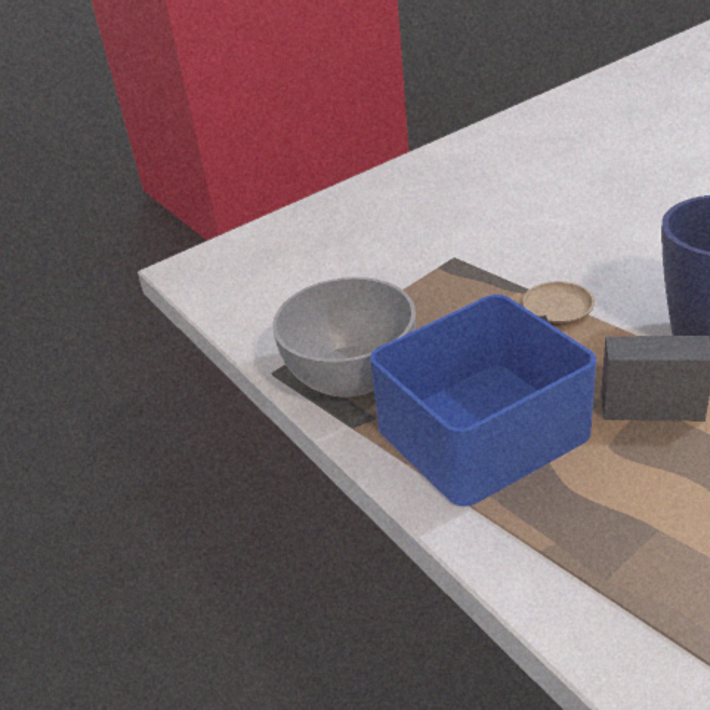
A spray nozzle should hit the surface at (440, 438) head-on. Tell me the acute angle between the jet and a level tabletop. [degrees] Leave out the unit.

0

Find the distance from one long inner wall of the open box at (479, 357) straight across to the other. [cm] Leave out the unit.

9

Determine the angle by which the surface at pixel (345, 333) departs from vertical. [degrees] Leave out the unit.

39

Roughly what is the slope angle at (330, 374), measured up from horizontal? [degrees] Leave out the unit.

83

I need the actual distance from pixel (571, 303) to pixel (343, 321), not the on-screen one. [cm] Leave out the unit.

17

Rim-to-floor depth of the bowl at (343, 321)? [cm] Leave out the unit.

5

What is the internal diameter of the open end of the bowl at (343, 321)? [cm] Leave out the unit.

9

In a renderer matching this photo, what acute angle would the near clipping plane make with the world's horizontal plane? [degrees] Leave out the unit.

52

